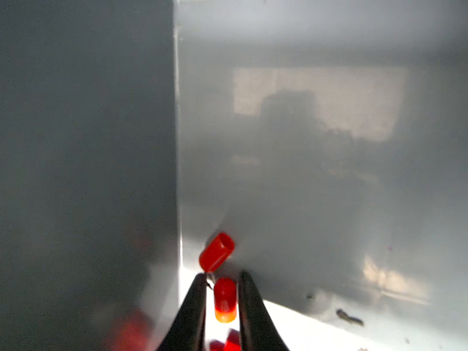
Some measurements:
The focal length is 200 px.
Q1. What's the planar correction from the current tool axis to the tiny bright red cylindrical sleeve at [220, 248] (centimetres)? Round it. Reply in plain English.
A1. 0 cm to the left and 2 cm up to line up with the tiny bright red cylindrical sleeve at [220, 248].

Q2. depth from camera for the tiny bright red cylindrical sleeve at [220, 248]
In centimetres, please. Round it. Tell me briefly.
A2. 9 cm from the camera.

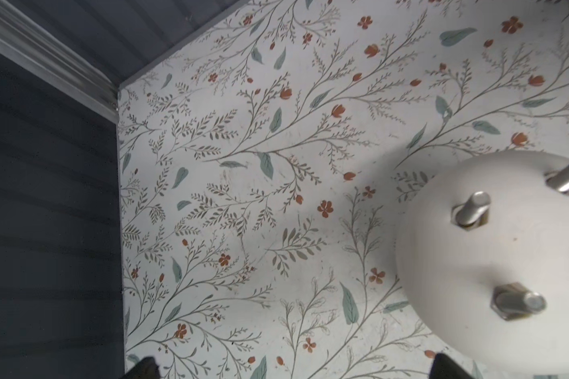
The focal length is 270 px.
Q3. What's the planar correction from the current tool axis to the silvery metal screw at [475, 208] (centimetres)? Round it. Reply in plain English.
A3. 8 cm to the right and 4 cm up to line up with the silvery metal screw at [475, 208].

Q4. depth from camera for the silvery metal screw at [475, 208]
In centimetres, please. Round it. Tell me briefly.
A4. 11 cm from the camera.

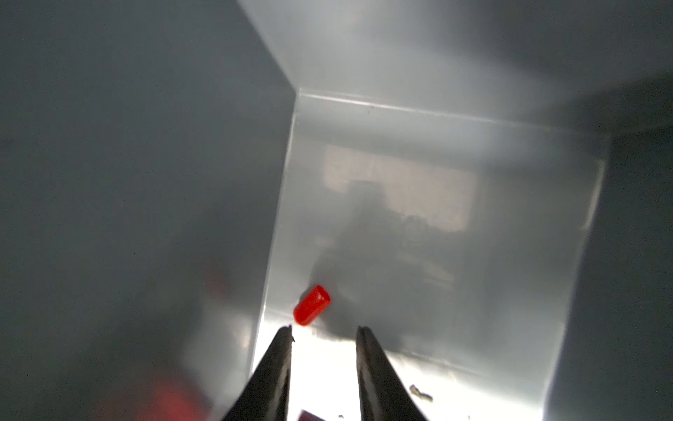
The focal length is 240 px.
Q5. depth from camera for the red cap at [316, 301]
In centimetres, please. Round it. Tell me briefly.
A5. 11 cm from the camera.

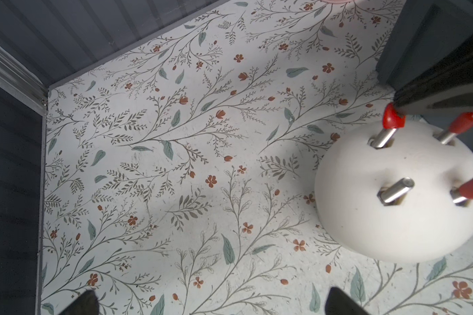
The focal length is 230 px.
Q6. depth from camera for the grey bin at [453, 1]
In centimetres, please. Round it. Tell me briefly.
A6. 20 cm from the camera.

